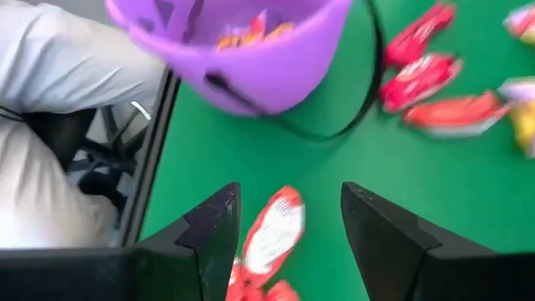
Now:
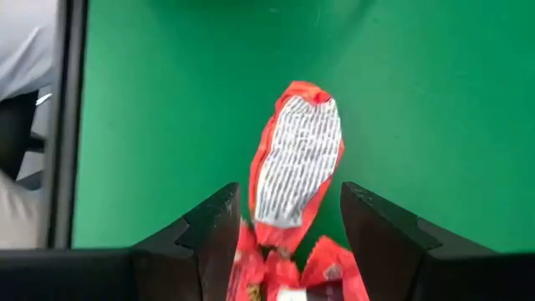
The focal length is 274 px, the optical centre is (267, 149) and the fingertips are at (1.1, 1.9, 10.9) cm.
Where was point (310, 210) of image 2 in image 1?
[276, 265]
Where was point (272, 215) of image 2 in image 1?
[254, 263]
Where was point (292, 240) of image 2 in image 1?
[262, 279]
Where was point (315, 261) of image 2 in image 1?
[273, 293]
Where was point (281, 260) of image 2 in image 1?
[254, 289]
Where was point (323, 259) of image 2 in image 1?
[278, 293]
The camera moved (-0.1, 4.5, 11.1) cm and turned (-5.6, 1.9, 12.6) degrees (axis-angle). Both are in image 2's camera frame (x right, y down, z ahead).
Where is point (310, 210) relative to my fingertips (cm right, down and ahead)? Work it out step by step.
Same point in image 1: (276, 265)
Lens distortion: small
Corrected for the turn = (276, 265) rotated by (5.6, -1.9, -12.6) degrees = (288, 231)
Shift in x = 288 - 310 = -22 px
Pixels from centre = 288 - 267 = 21 px
Depth = (focal length * move right - pixels from centre * move ahead) / shift = (274 * (-0.1) - 21 * 11.1) / (-22) = (-27.4 - 233.1) / (-22) = -260.5 / (-22) = 11.8 cm
Right of the camera = (x - centre x) * depth / focal length = (310 - 267) * 11.8 / 274 = 1.9 cm
Down from the camera = (y - centre y) * depth / focal length = (210 - 149) * 11.8 / 274 = 2.6 cm
From the fingertips = (right, down, depth) - fingertips = (1.9, 2.6, 11.8) - (1.1, 1.9, 10.9) = (0.8, 0.7, 0.9) cm
Is that point where the fingertips would close? maybe
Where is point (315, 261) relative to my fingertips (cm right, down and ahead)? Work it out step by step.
Same point in image 1: (273, 293)
Lens distortion: small
Corrected for the turn = (273, 293) rotated by (5.6, -1.9, -12.6) degrees = (291, 257)
Shift in x = 291 - 315 = -24 px
Pixels from centre = 291 - 267 = 24 px
Depth = (focal length * move right - pixels from centre * move ahead) / shift = (274 * (-0.1) - 24 * 11.1) / (-24) = (-27.4 - 266.4) / (-24) = -293.8 / (-24) = 12.2 cm
Right of the camera = (x - centre x) * depth / focal length = (315 - 267) * 12.2 / 274 = 2.1 cm
Down from the camera = (y - centre y) * depth / focal length = (261 - 149) * 12.2 / 274 = 5.0 cm
From the fingertips = (right, down, depth) - fingertips = (2.1, 5.0, 12.2) - (1.1, 1.9, 10.9) = (1.0, 3.1, 1.3) cm
Is that point where the fingertips would close? no
